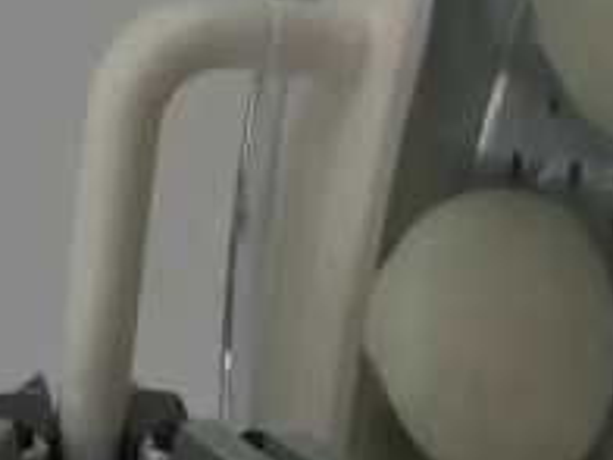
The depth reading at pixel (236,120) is 19.8 in.
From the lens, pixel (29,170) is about 18.9 in away.
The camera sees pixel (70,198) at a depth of 19.2 in.
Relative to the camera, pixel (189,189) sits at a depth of 19.9 in.
